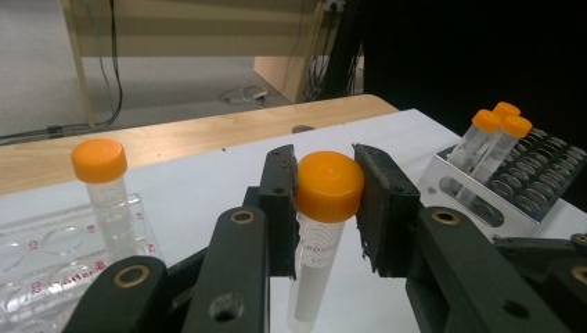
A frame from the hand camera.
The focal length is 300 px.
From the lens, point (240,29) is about 1.445 m away.
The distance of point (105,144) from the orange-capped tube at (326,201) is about 0.109 m.
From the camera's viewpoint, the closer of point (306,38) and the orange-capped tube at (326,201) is the orange-capped tube at (326,201).
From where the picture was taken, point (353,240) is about 0.285 m away.
